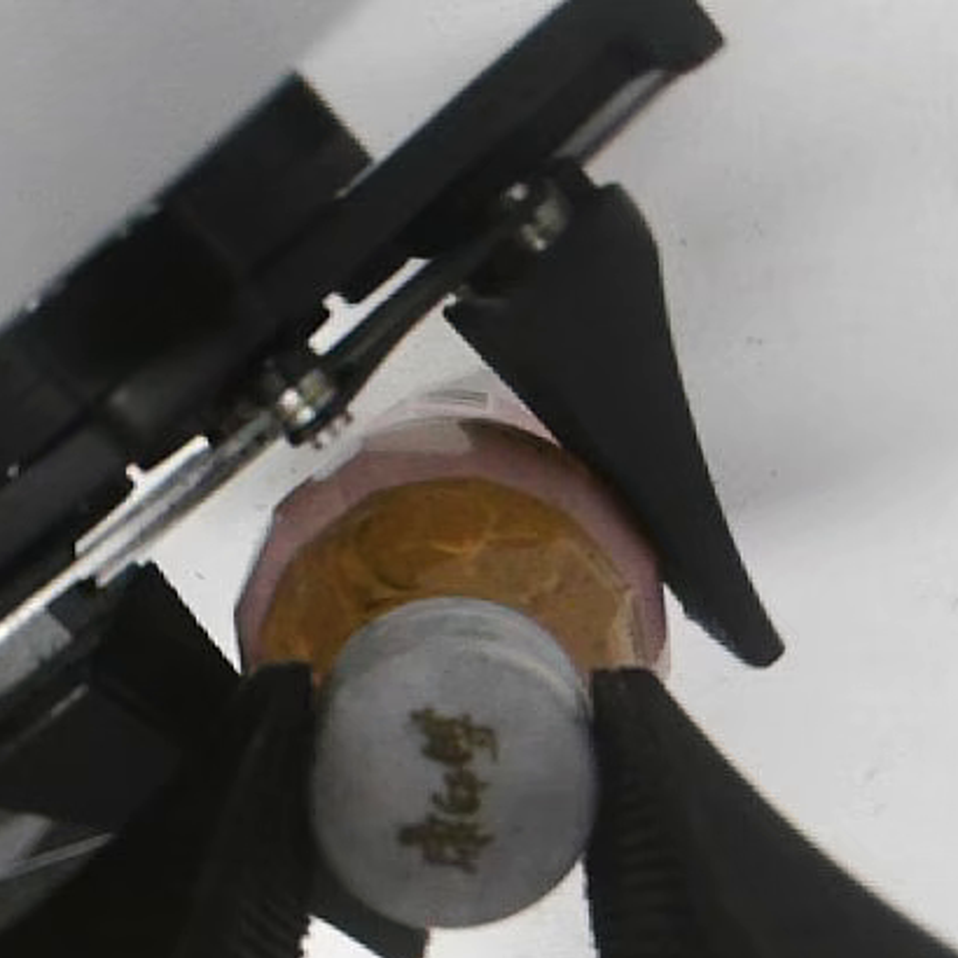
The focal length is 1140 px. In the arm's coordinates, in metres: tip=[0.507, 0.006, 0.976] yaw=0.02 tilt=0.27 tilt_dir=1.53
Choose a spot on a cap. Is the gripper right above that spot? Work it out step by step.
Cap: at (452, 793)
Where the gripper would land: (457, 758)
Error right in the picture ≈ -0.001 m
Error up in the picture ≈ 0.003 m
Picture right, in the arm's axes = (cos(yaw), sin(yaw)) = (cos(0.02), sin(0.02)) = (1.000, 0.020)
Picture up, in the arm's axes = (-sin(yaw), cos(yaw)) = (-0.020, 1.000)
Move = error right * picture right + error up * picture up = -0.001 * (1.000, 0.020) + 0.003 * (-0.020, 1.000) = (-0.001, 0.003) m
Target = tip + move = (0.507, 0.006) + (-0.001, 0.003) = (0.506, 0.009) m
Distance to move = sqrt((-0.001)^2 + 0.003^2) = 0.003 m
Lined up (within 0.02 m)? 0.003 < 0.02, so yes
